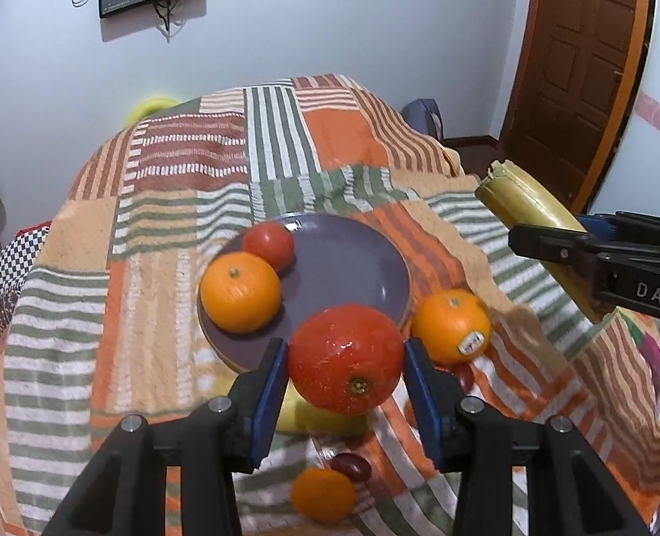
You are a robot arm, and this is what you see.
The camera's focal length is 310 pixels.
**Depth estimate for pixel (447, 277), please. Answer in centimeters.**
Close to 28.1 cm.

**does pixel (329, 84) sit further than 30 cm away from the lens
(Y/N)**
Y.

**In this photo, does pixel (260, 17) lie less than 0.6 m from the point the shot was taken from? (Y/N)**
N.

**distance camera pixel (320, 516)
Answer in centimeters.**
Depth: 13.3 cm.

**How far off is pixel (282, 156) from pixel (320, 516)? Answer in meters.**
Around 0.444 m, point to point.

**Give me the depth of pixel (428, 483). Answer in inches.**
I'd estimate 6.1 in.

